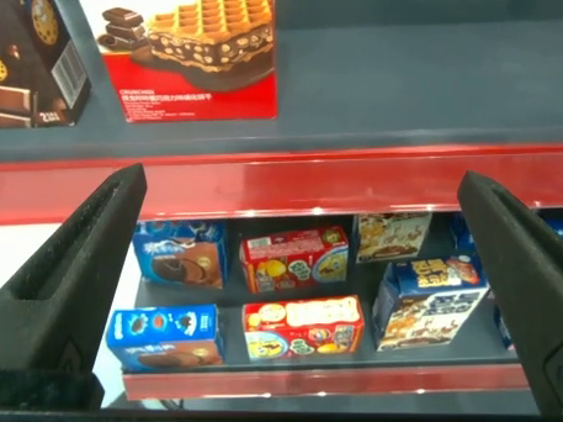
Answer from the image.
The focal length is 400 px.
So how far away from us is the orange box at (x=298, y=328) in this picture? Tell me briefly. Seen from the camera, the orange box at (x=298, y=328) lies at a depth of 19.2 inches.
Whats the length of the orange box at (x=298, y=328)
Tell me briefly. The longest visible dimension of the orange box at (x=298, y=328) is 5.7 inches.
